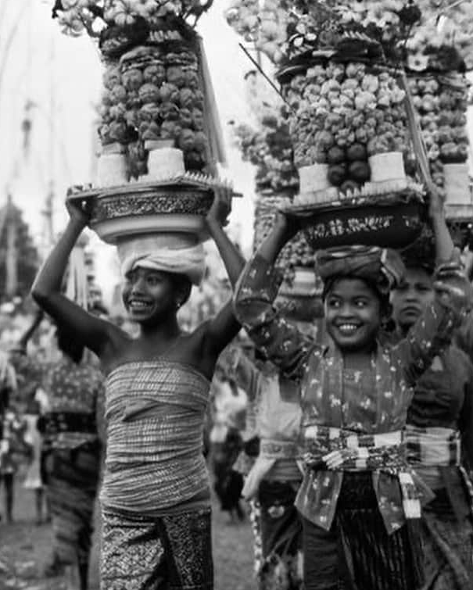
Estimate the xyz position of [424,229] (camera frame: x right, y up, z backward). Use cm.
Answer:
(80, 28, -558)

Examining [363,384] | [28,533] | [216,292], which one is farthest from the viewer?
[216,292]

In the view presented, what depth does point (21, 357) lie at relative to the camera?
11352 millimetres

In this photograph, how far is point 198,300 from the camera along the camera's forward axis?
19.4 metres

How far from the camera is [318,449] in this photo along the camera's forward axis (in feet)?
16.7

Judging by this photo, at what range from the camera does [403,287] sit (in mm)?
6118

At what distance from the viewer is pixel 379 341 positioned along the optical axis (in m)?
5.29

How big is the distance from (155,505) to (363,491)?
33.9 inches

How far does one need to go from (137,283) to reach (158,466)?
30.1 inches

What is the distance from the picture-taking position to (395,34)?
17.9 ft

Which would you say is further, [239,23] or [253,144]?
[253,144]

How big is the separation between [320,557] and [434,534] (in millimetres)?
932

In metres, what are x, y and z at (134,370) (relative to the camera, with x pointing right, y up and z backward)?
(-0.42, -0.31, -5.46)

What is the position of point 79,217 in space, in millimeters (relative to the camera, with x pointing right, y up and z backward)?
(-671, 330, -5643)

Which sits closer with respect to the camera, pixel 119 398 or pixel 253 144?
pixel 119 398

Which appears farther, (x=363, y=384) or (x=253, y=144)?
(x=253, y=144)

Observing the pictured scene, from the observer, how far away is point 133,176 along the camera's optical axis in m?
5.57

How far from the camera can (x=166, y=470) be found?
5.33 metres

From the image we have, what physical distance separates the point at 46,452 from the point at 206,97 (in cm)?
557

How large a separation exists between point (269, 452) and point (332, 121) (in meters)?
2.94

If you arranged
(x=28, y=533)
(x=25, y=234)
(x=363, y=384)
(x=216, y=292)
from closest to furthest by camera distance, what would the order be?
(x=363, y=384) < (x=28, y=533) < (x=216, y=292) < (x=25, y=234)

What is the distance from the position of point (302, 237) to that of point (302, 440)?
44.0 inches

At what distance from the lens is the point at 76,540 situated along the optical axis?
407 inches
